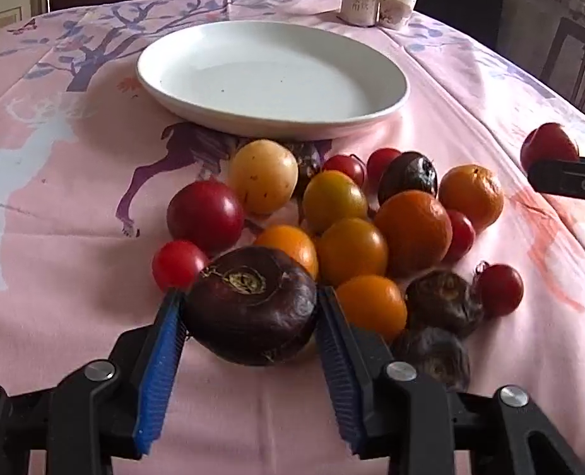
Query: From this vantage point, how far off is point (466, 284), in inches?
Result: 7.4 in
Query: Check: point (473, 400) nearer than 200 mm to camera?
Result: yes
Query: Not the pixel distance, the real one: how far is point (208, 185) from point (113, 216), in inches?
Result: 2.9 in
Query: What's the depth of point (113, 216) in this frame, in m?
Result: 0.223 m
